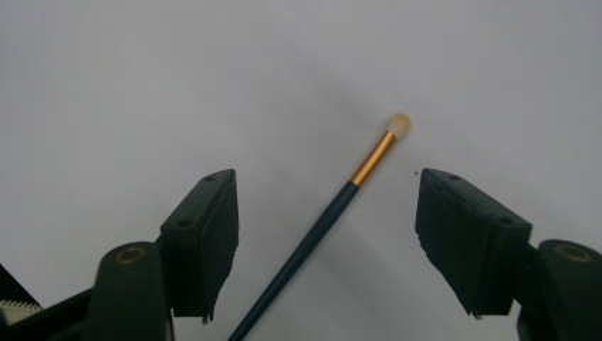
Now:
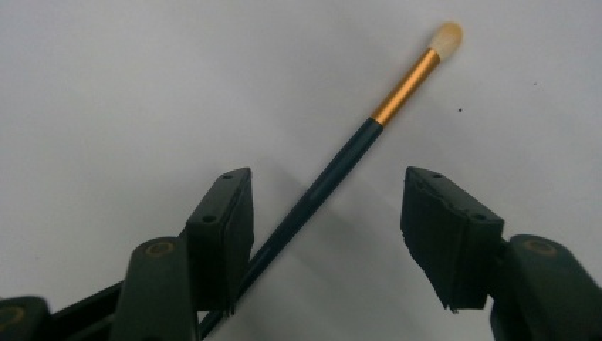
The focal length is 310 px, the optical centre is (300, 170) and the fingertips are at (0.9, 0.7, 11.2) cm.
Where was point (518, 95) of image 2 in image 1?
[458, 161]
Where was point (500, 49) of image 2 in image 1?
[440, 129]
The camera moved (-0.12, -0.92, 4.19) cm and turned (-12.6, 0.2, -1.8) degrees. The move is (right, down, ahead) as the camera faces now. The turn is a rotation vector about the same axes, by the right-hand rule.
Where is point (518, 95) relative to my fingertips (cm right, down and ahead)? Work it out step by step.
Same point in image 1: (458, 161)
Lens distortion: small
With the camera's turn undone = (458, 161) rotated by (12.6, -0.2, 1.8) degrees = (463, 96)
Disparity in x = 463 - 518 = -55 px
Pixels from centre = 463 - 300 = 163 px
Depth = (focal length * move right - pixels from centre * move ahead) / disparity = (310 * (-0.12) - 163 * 4.19) / (-55) = (-37.2 - 682.97) / (-55) = -720.17 / (-55) = 13.1 cm
Right of the camera = (x - centre x) * depth / focal length = (518 - 300) * 13.1 / 310 = 9.2 cm
Down from the camera = (y - centre y) * depth / focal length = (95 - 170) * 13.1 / 310 = -3.2 cm
From the fingertips = (right, down, depth) - fingertips = (9.2, -3.2, 13.1) - (0.9, 0.7, 11.2) = (8.3, -3.9, 1.9) cm
Between the fingers? no
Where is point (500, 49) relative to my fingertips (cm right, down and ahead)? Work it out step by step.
Same point in image 1: (440, 129)
Lens distortion: small
With the camera's turn undone = (440, 129) rotated by (12.6, -0.2, 1.8) degrees = (449, 61)
Disparity in x = 449 - 500 = -51 px
Pixels from centre = 449 - 300 = 149 px
Depth = (focal length * move right - pixels from centre * move ahead) / disparity = (310 * (-0.12) - 149 * 4.19) / (-51) = (-37.2 - 624.31) / (-51) = -661.51 / (-51) = 13.0 cm
Right of the camera: about 8.5 cm
Down from the camera: about -5.2 cm
From the fingertips = (right, down, depth) - fingertips = (8.5, -5.2, 13.0) - (0.9, 0.7, 11.2) = (7.6, -5.9, 1.8) cm
Between the fingers? no
